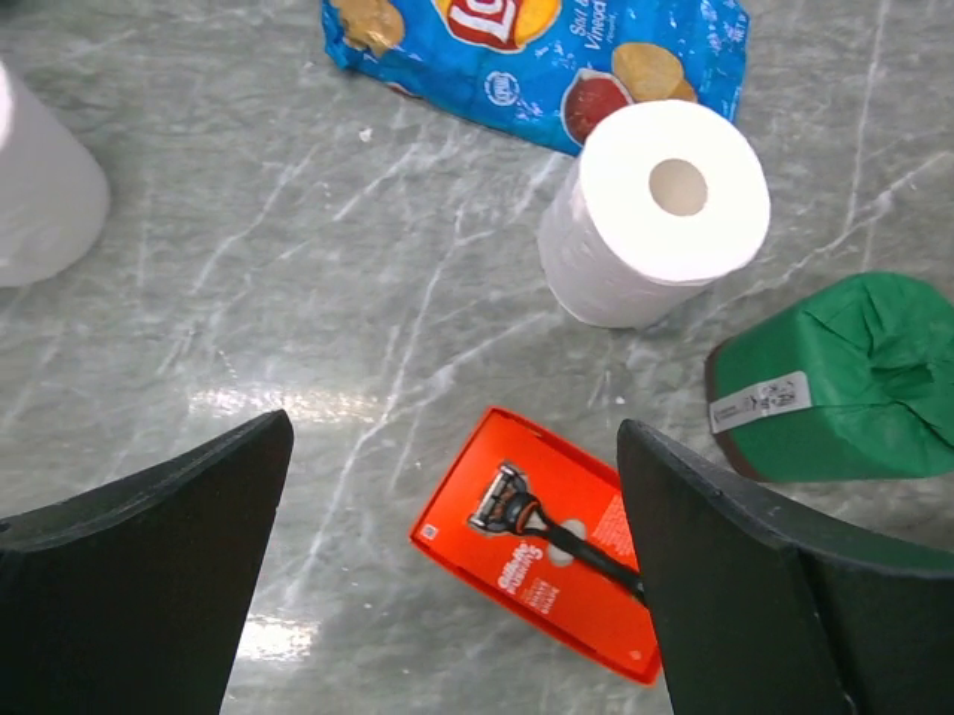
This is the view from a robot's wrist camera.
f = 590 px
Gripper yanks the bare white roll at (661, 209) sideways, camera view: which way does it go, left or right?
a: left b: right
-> a
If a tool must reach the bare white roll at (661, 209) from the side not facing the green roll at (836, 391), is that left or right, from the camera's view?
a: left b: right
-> a
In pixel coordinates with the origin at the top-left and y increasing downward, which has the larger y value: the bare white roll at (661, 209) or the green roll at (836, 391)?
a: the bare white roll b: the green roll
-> b
